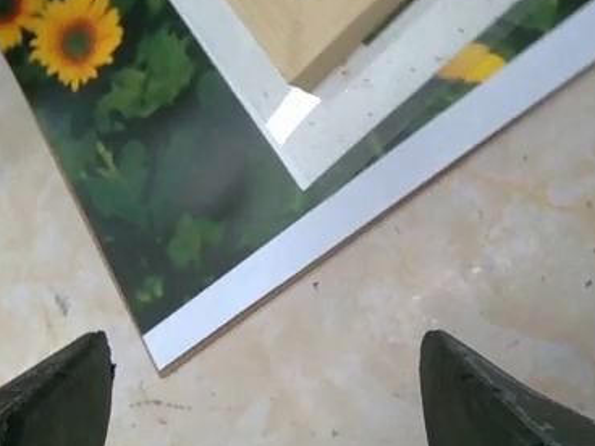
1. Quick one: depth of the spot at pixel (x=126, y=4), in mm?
305 millimeters
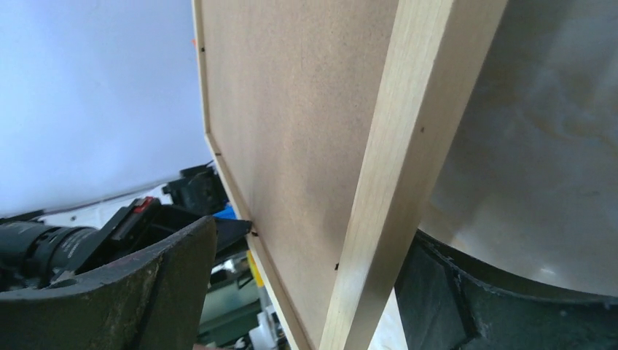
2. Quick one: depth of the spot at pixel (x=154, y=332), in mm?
85 millimeters
